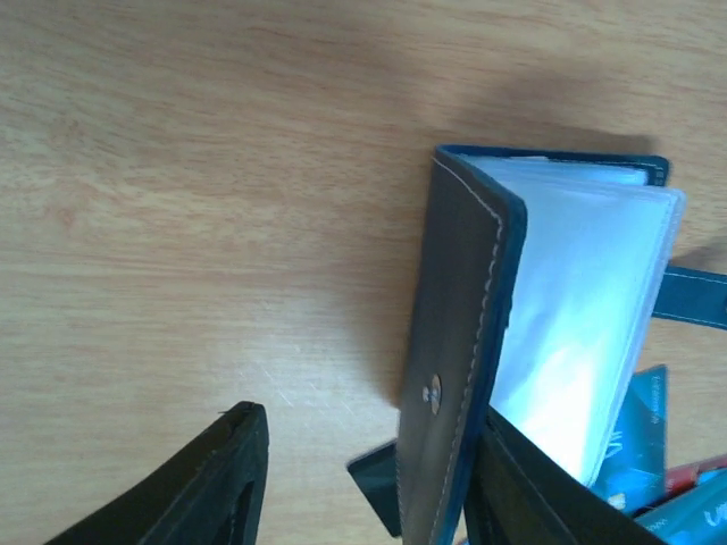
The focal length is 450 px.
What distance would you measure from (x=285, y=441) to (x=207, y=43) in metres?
0.14

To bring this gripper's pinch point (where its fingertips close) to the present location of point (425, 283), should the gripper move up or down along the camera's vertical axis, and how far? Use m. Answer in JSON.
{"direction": "up", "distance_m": 0.029}

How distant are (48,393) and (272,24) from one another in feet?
0.44

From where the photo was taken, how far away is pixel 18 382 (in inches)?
5.56

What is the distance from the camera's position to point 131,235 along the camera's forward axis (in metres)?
0.13

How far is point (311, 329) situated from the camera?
0.504ft

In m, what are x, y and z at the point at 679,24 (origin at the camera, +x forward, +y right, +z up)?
(0.138, 0.100, 0.076)

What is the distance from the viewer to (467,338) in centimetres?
8.4

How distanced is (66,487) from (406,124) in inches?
6.81

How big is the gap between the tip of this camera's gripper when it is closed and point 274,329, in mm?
64

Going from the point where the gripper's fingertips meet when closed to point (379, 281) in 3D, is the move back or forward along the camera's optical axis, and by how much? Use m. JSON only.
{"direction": "forward", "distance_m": 0.056}

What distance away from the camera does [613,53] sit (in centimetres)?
13.7

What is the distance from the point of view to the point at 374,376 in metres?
0.17

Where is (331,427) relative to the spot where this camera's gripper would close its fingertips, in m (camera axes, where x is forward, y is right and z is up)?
(0.075, -0.012, -0.027)

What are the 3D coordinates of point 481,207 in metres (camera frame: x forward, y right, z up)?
(0.084, 0.023, 0.012)

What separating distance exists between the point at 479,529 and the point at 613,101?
134mm

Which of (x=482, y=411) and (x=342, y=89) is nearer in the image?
(x=482, y=411)

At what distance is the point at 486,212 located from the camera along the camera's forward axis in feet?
0.27

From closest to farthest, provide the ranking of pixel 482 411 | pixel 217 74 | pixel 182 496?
pixel 182 496, pixel 482 411, pixel 217 74

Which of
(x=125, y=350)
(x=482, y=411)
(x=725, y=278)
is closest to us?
(x=482, y=411)

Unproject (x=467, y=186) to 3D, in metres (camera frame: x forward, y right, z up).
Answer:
(0.096, 0.023, 0.018)

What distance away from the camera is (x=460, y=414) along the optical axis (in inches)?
3.28

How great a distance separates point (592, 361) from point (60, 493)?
0.621 ft

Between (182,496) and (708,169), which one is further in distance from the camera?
(708,169)

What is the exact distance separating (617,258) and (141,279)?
0.14 m

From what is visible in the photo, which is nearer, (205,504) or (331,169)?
(205,504)

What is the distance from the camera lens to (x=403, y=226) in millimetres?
146
